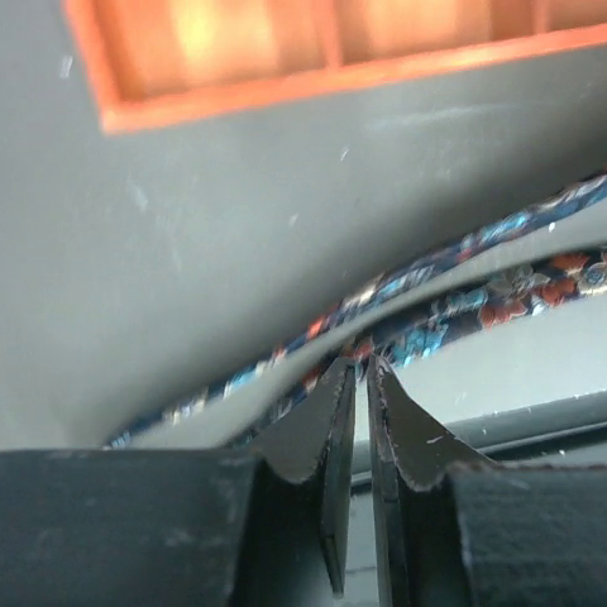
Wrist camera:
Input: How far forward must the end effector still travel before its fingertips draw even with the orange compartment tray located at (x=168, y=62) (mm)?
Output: 140 mm.
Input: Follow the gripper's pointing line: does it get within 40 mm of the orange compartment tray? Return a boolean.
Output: False
